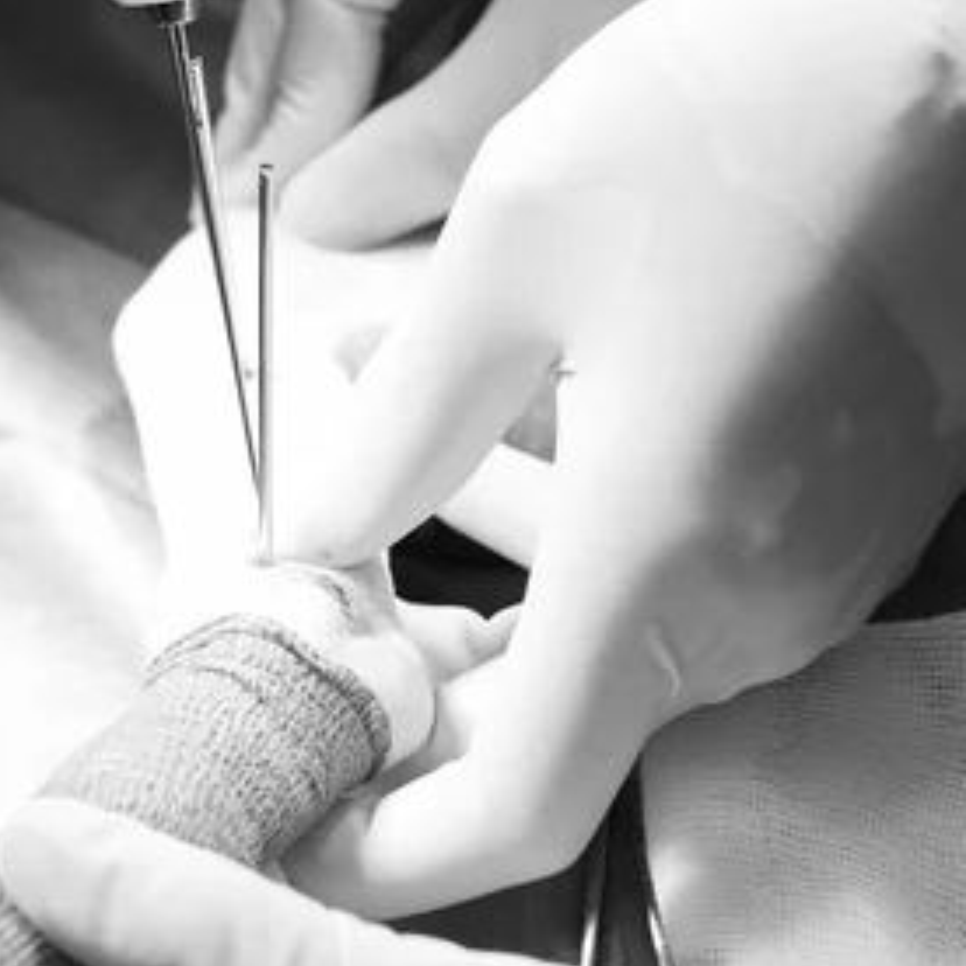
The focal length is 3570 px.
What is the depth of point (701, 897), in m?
0.543
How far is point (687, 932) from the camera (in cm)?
54.2
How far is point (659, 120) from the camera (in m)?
0.533
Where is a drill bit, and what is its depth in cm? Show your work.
Pixel: (211, 211)
Opposite edges: (176, 19), (257, 484)
Span in pixels = √((257 − 176)² + (484 − 19)²) = 472 px
Actual span ≈ 7.5 cm
Depth = focal length × actual span / span in pixels = 3570 × 7.5 / 472 = 56.7 cm
